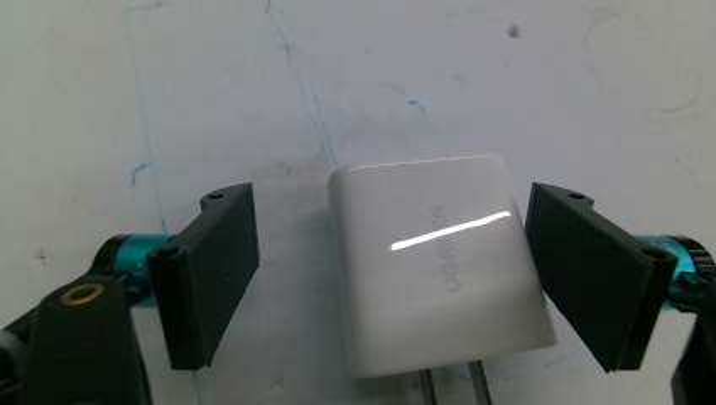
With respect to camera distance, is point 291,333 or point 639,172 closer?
point 291,333

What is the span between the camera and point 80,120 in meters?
0.117

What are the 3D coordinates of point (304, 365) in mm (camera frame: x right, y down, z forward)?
(-14, 43, 97)

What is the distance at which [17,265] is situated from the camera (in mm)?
100

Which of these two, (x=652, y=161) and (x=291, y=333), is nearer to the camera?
(x=291, y=333)

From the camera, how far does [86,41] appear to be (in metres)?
0.127

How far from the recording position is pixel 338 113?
0.126m

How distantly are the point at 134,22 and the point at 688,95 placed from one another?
21.3 centimetres

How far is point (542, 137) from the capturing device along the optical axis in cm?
13.0

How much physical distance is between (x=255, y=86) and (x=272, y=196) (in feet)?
0.137

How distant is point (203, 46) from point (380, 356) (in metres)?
0.120

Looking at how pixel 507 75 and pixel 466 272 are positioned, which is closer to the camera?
pixel 466 272

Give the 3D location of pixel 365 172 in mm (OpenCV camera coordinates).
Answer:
(2, -8, 94)

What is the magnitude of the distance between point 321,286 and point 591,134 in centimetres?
11.1

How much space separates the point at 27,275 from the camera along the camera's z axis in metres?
0.099

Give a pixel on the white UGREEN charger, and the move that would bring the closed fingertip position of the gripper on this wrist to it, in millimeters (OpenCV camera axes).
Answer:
(434, 260), offset (9, 6, -26)

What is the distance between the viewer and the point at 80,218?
0.106 m

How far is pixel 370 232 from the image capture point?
8.9 cm
